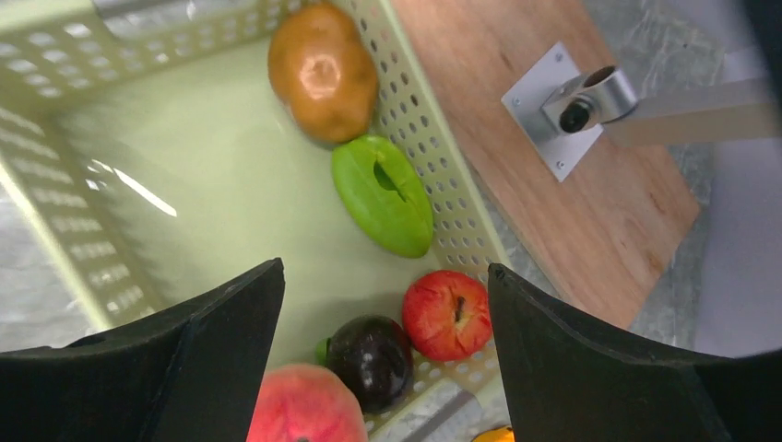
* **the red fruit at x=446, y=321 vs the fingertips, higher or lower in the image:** lower
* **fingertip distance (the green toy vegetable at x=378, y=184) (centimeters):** 13
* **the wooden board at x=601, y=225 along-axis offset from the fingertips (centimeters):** 17
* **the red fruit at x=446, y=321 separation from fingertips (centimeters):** 13
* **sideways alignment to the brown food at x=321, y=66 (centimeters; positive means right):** -4
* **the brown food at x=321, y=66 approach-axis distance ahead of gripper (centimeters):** 15
